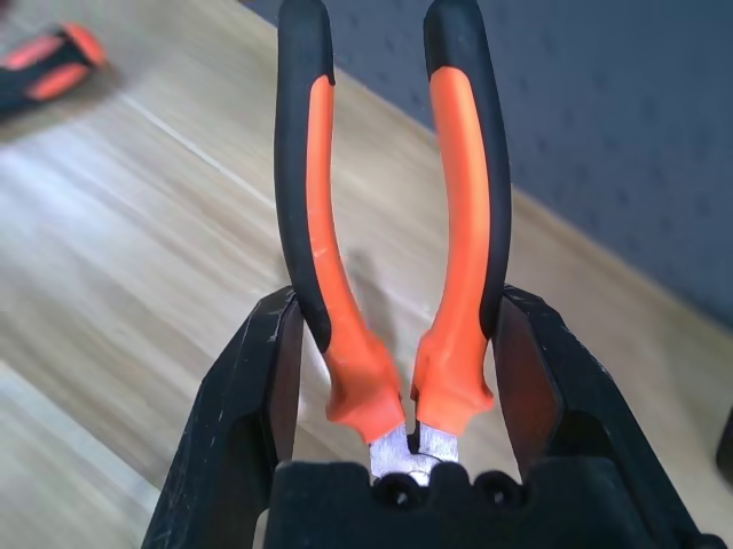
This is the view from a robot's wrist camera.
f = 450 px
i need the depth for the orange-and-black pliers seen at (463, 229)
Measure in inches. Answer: 4.3 inches
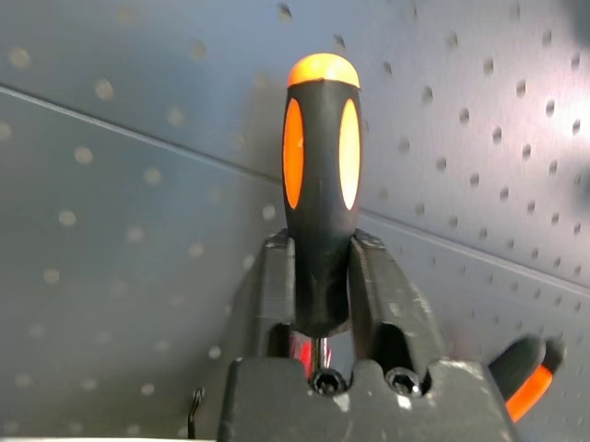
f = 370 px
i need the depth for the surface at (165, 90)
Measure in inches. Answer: 5.1 inches
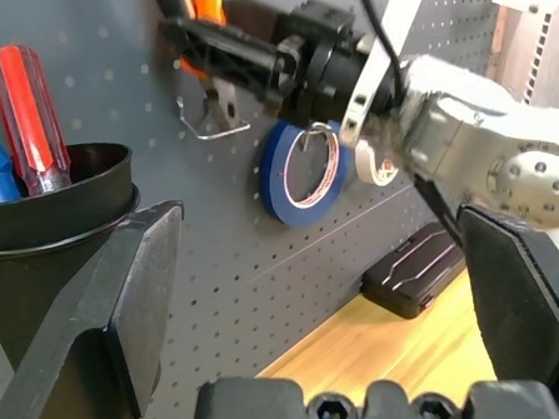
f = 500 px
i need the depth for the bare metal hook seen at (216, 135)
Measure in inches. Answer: 14.2 inches
